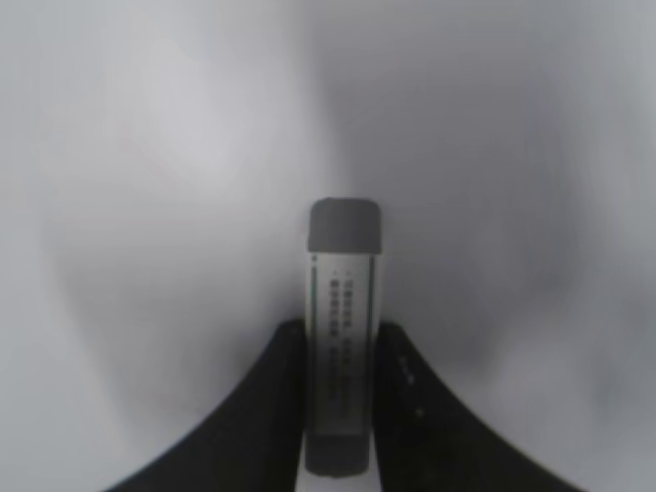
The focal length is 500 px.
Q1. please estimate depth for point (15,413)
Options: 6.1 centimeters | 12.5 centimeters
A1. 12.5 centimeters

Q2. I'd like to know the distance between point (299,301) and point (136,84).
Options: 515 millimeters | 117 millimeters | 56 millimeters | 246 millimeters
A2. 56 millimeters

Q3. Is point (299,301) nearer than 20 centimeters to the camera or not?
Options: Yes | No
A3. Yes

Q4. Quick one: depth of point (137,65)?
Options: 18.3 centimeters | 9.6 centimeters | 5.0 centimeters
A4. 9.6 centimeters

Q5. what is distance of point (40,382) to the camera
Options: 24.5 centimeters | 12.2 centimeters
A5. 12.2 centimeters

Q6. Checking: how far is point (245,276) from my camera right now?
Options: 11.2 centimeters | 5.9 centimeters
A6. 11.2 centimeters

